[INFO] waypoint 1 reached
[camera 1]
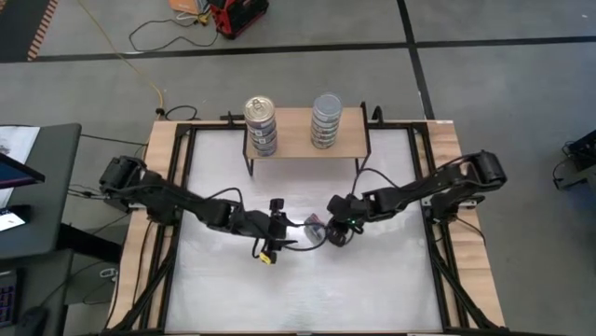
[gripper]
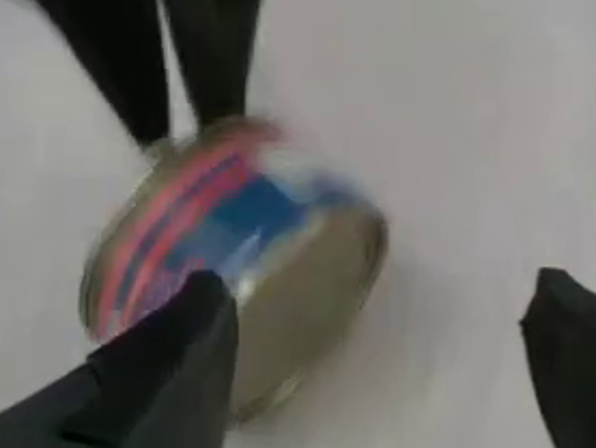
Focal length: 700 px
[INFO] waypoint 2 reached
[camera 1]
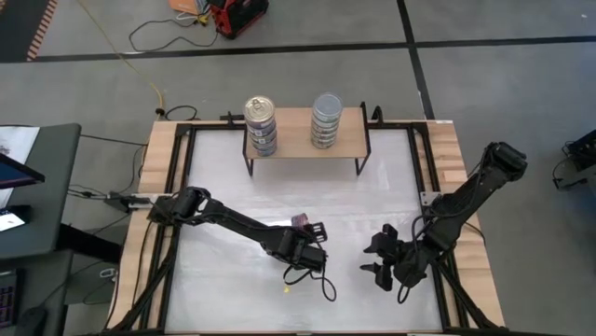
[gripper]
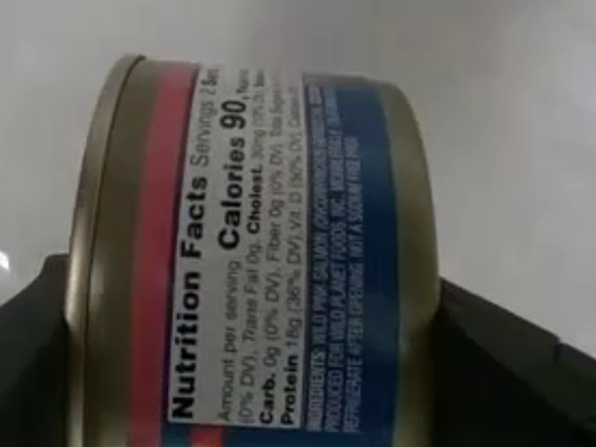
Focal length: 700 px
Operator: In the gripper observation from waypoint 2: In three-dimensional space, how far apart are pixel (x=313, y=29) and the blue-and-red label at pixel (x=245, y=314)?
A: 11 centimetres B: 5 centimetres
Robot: A
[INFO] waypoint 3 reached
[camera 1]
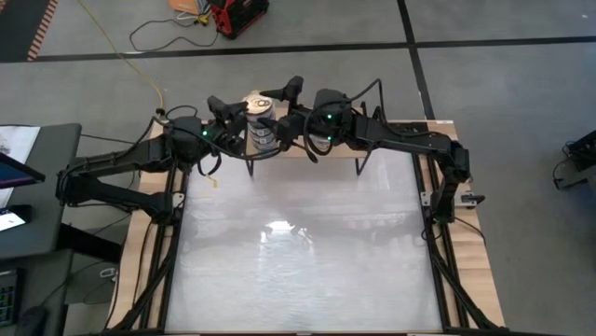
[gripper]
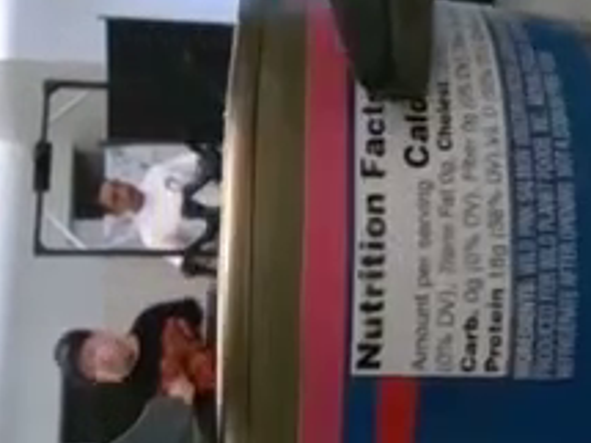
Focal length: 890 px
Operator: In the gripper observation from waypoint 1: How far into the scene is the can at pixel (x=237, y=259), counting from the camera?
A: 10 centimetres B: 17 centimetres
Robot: B
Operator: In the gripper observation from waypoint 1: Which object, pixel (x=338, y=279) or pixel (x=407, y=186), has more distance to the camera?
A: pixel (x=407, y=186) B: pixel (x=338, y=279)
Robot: A
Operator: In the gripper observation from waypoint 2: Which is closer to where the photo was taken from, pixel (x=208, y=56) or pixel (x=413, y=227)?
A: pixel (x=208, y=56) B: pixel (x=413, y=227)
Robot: B
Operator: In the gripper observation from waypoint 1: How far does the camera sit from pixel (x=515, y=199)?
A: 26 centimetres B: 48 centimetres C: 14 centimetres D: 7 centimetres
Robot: A
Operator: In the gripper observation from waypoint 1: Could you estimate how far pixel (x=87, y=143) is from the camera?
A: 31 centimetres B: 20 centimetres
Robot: A
